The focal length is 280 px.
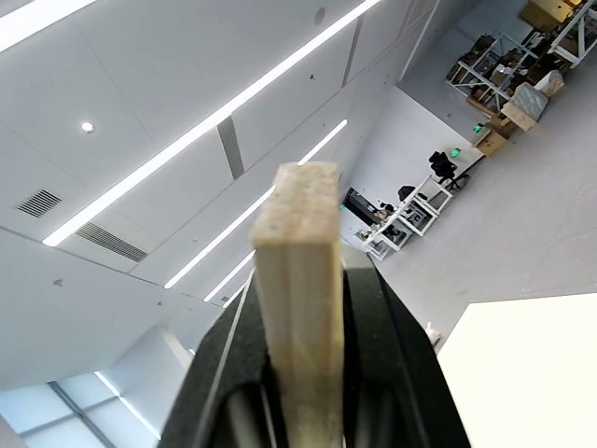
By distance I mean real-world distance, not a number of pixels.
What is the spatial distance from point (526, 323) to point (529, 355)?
8.0cm

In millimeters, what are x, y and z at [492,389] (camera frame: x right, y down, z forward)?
(323, 264, 493)

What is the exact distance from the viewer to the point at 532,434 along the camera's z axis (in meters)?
0.378

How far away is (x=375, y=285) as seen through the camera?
2.81 inches

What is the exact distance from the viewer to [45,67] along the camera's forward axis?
142.3 cm

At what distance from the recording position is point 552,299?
0.523 meters

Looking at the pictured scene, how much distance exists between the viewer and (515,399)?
443 millimetres

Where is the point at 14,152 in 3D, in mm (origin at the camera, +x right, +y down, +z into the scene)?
(-1613, -471, 1533)

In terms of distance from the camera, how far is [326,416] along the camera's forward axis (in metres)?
0.068

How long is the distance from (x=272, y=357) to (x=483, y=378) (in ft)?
2.044

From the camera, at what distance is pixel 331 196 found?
0.218 ft

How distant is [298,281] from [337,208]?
0.019 m

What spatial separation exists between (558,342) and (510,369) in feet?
0.294

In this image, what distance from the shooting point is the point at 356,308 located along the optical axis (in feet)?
0.219

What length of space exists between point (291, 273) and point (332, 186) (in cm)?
2.8

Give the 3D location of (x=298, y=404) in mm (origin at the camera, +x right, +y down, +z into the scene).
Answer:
(-2, 39, 66)

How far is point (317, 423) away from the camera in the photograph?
0.069 m
